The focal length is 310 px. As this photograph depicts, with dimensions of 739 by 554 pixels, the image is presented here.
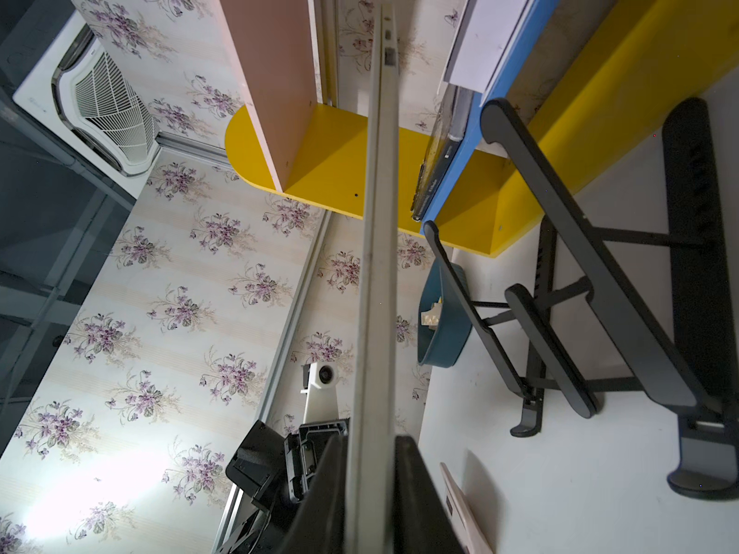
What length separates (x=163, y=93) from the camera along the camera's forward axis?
0.79 meters

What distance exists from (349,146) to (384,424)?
23.22 inches

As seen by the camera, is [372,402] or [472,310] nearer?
[372,402]

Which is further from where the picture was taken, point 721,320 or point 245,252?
point 245,252

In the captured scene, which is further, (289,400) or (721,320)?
(289,400)

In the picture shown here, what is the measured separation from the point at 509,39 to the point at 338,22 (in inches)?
15.33

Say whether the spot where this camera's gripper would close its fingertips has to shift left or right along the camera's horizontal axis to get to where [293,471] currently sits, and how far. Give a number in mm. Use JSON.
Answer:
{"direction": "left", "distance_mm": 83}

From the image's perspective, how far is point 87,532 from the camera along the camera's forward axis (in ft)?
2.30

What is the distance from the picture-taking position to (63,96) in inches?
66.59

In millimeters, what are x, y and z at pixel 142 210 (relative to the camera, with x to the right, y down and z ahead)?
(-673, -183, 906)

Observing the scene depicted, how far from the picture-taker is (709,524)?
0.17m

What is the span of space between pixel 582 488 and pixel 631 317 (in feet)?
0.51

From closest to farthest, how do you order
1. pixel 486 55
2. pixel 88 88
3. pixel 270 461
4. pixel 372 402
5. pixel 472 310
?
pixel 372 402 → pixel 486 55 → pixel 472 310 → pixel 270 461 → pixel 88 88

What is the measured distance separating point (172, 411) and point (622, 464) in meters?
0.90

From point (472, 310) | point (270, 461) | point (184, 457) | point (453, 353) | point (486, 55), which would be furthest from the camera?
point (184, 457)

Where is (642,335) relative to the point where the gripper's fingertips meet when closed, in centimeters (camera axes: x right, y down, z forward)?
(15.4, -1.9, 8.1)

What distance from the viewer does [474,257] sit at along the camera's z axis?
66.4 cm

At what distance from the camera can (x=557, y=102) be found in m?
0.44

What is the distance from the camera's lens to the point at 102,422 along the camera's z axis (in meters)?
0.76

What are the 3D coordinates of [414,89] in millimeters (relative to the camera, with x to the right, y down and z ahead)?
(86, -337, 597)

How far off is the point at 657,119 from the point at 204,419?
95.9 centimetres

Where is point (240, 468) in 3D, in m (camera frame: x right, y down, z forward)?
(-0.161, 0.223, 0.387)

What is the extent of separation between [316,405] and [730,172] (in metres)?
0.41

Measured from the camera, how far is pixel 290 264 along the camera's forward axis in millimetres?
902

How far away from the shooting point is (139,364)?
80.0cm

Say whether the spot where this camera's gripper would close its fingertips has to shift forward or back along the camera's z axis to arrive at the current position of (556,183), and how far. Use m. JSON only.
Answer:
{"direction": "forward", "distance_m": 0.097}

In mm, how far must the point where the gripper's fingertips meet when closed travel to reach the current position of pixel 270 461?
353
